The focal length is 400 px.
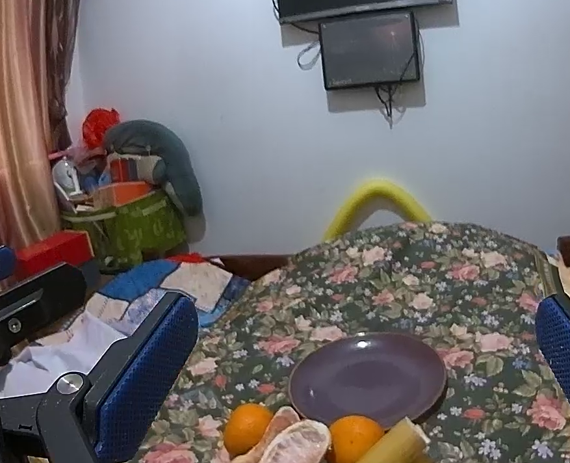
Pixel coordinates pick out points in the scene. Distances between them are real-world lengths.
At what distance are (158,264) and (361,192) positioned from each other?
2.931 feet

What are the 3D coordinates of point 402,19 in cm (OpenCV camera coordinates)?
(43.3, -82.1, 135.9)

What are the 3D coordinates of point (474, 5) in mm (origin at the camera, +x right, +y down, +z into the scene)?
(731, -906, 1298)

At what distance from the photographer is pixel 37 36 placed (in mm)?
1700

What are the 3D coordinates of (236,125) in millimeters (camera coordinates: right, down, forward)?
(-237, -484, 1832)

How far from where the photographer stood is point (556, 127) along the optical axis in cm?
134.1

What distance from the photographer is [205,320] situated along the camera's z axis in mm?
1111

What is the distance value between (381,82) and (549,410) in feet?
4.510

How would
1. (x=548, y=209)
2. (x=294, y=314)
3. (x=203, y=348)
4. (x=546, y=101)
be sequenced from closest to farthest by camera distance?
(x=203, y=348) → (x=294, y=314) → (x=546, y=101) → (x=548, y=209)

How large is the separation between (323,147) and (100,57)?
1.439m

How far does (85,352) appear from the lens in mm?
858

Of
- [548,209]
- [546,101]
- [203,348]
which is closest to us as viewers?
[203,348]

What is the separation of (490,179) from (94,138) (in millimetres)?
2029

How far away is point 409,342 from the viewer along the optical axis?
526mm

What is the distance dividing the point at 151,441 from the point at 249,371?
0.592 ft

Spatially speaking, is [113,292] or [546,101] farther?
[546,101]

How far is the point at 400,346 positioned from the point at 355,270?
0.316m

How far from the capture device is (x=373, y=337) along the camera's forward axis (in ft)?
1.828

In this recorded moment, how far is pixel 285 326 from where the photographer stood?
2.182 feet

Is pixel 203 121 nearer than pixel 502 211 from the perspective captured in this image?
No

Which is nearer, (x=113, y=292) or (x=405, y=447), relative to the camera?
(x=405, y=447)

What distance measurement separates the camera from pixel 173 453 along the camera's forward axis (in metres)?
0.389

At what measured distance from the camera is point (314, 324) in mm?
675
